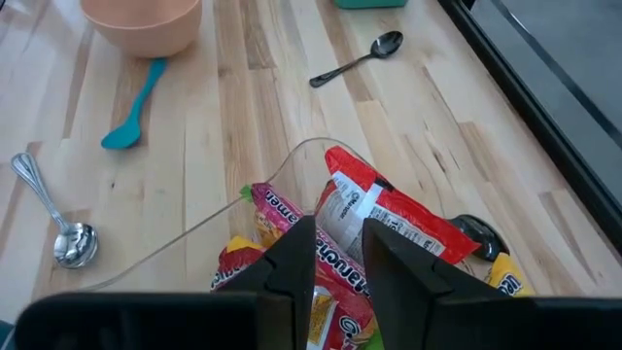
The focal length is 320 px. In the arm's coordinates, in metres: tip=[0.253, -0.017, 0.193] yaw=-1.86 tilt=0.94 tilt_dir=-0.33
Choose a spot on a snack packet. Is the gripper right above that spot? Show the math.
Snack packet: at (342, 314)
Going straight down, the gripper lands at: (318, 296)
Offset right in the picture ≈ 0.015 m
Offset up in the picture ≈ -0.009 m
Picture right, in the arm's axes = (cos(yaw), sin(yaw)) = (cos(-1.86), sin(-1.86)) = (-0.285, -0.958)
Picture up, in the arm's axes = (-sin(yaw), cos(yaw)) = (0.958, -0.285)
Move = offset right × picture right + offset up × picture up = 0.015 × (-0.285, -0.958) + (-0.009) × (0.958, -0.285) = (-0.013, -0.012) m
New position = tip + move = (0.253, -0.017) + (-0.013, -0.012) = (0.240, -0.029) m
Length of the move = √((-0.013)² + (-0.012)²) = 0.018 m
Lined up (within 0.02 m)? 0.018 < 0.02, so yes
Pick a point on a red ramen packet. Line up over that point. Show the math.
Red ramen packet: at (360, 197)
Going straight down, the gripper lands at: (318, 296)
Offset right in the picture ≈ 0.029 m
Offset up in the picture ≈ 0.063 m
Picture right, in the arm's axes = (cos(yaw), sin(yaw)) = (cos(-1.86), sin(-1.86)) = (-0.285, -0.958)
Picture up, in the arm's axes = (-sin(yaw), cos(yaw)) = (0.958, -0.285)
Move = offset right × picture right + offset up × picture up = 0.029 × (-0.285, -0.958) + 0.063 × (0.958, -0.285) = (0.052, -0.046) m
New position = tip + move = (0.253, -0.017) + (0.052, -0.046) = (0.305, -0.063) m
Length of the move = √(0.052² + (-0.046)²) = 0.069 m
Lined up before moving (within 0.02 m)? 0.069 ≥ 0.02, so no
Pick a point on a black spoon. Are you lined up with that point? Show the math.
Black spoon: at (385, 45)
Going straight down, the gripper lands at: (318, 296)
Offset right in the picture ≈ 0.112 m
Offset up in the picture ≈ 0.380 m
Picture right, in the arm's axes = (cos(yaw), sin(yaw)) = (cos(-1.86), sin(-1.86)) = (-0.285, -0.958)
Picture up, in the arm's axes = (-sin(yaw), cos(yaw)) = (0.958, -0.285)
Move = offset right × picture right + offset up × picture up = 0.112 × (-0.285, -0.958) + 0.380 × (0.958, -0.285) = (0.332, -0.216) m
New position = tip + move = (0.253, -0.017) + (0.332, -0.216) = (0.585, -0.233) m
Length of the move = √(0.332² + (-0.216)²) = 0.396 m
Lined up (within 0.02 m)? 0.396 ≥ 0.02, so no
